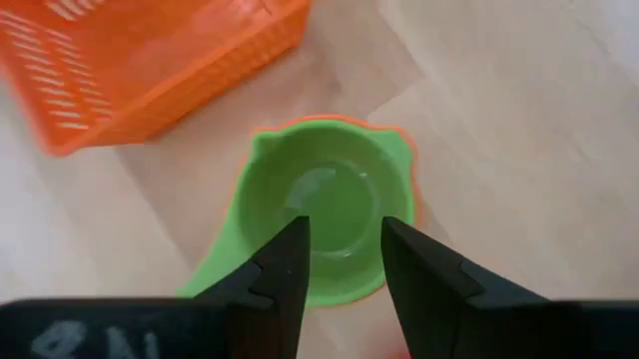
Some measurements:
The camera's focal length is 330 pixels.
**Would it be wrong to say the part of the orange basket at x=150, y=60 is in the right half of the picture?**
yes

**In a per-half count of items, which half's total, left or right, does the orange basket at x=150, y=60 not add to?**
right

